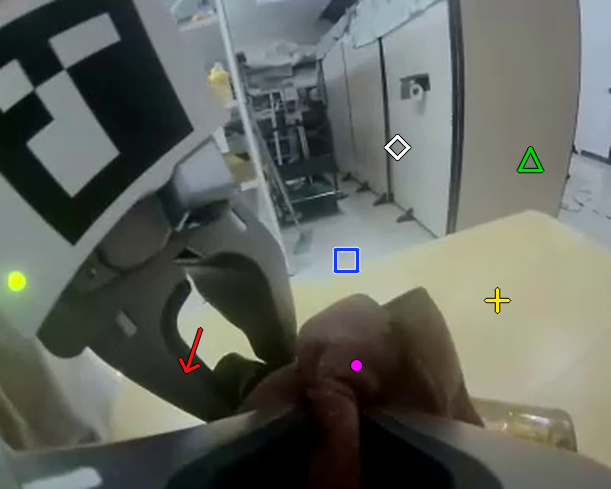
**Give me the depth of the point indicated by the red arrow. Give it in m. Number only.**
0.109

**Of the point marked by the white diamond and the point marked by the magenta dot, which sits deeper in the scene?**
point marked by the white diamond

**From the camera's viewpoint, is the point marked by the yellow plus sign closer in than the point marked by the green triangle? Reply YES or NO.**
YES.

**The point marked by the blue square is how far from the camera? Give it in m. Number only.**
1.695

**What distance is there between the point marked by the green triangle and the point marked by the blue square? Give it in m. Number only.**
1.352

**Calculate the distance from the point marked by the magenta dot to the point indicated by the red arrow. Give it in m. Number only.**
0.081

